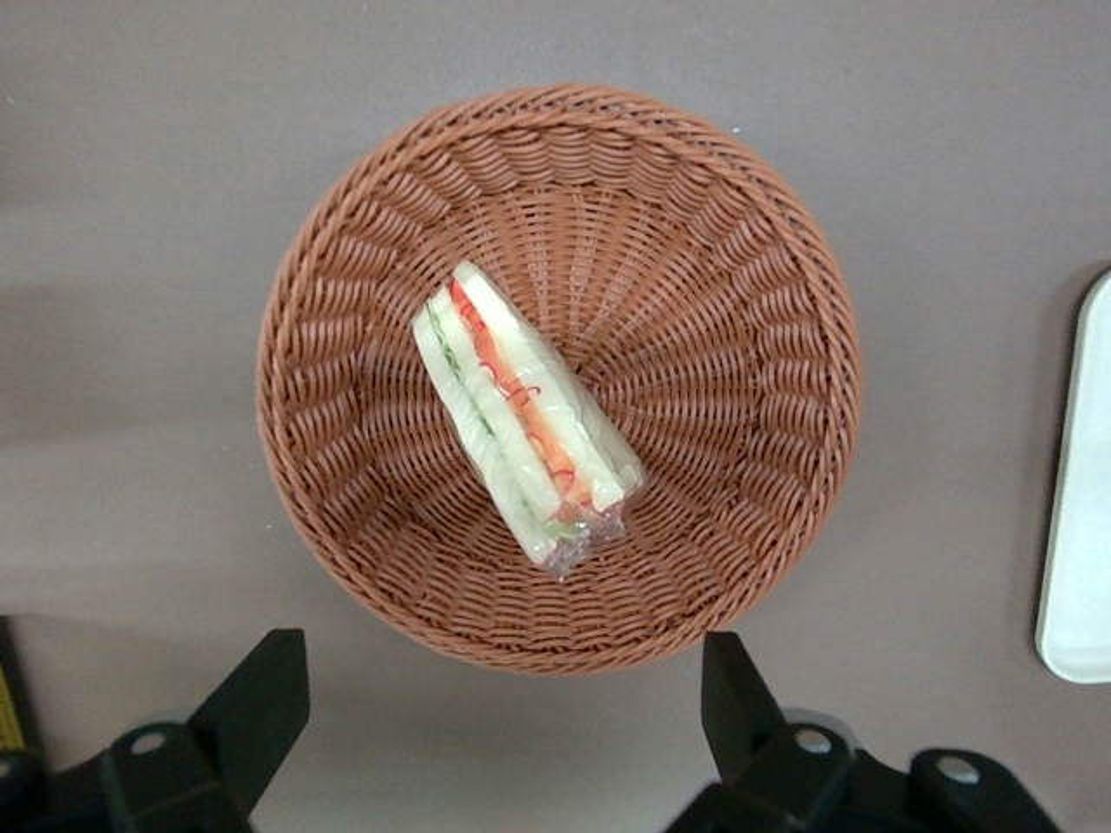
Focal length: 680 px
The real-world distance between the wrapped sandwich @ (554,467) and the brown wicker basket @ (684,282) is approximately 14 cm.
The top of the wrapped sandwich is 13 cm above the table.
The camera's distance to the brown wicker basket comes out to 35 cm.
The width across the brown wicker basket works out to 29 cm.
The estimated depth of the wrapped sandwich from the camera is 27 cm.
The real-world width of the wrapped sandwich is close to 5 cm.
